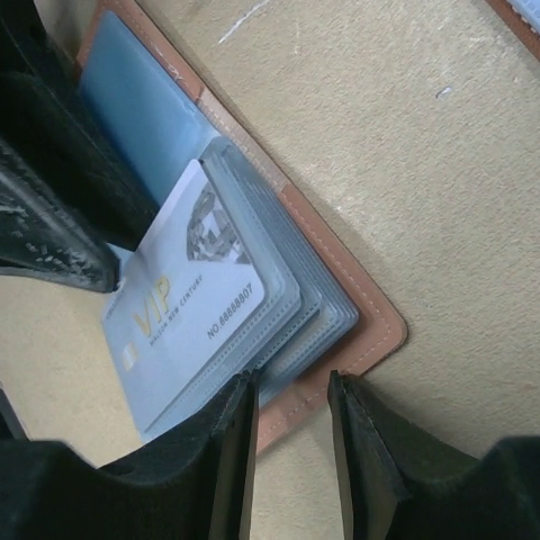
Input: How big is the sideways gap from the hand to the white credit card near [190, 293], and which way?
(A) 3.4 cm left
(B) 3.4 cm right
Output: A
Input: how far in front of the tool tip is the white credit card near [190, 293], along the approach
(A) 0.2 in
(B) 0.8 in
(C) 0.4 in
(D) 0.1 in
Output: B
